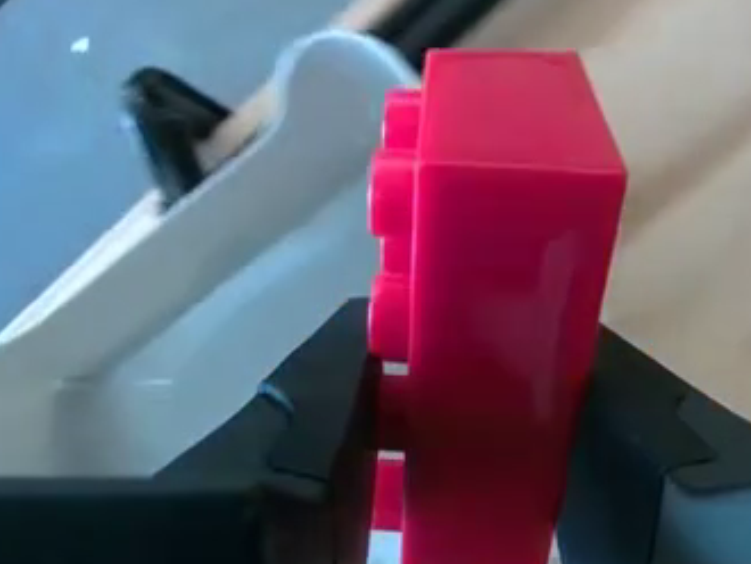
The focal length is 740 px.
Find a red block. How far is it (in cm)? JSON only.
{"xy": [499, 180], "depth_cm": 6.9}
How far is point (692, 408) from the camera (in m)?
0.072
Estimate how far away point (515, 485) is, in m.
0.085
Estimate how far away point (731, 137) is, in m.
0.235
